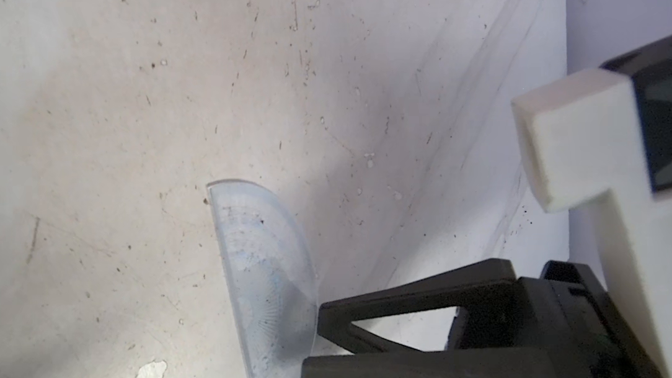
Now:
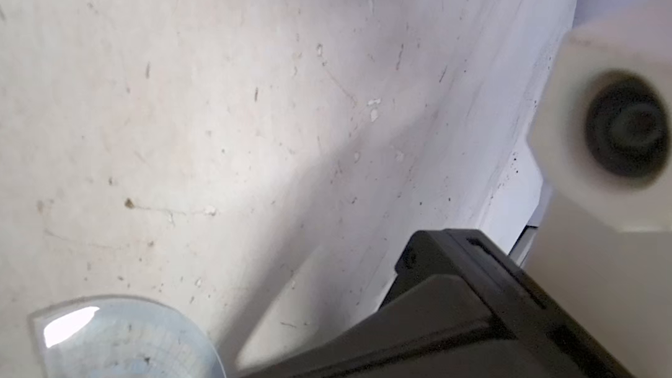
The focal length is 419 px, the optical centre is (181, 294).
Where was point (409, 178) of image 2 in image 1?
[409, 213]
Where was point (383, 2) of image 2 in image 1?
[368, 91]
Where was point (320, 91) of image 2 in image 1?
[325, 145]
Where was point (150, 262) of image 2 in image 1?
[218, 238]
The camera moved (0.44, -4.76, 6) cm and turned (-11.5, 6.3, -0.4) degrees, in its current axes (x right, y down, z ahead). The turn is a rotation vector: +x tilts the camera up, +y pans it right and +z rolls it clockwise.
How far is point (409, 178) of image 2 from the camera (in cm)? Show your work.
Match in image 1: (409, 213)
Lens distortion: small, but non-square pixels can throw off triangulation
Estimated depth: about 20.5 cm
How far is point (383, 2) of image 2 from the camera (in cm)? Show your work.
Match in image 1: (368, 91)
Lens distortion: small, but non-square pixels can throw off triangulation
Estimated depth: about 15.3 cm
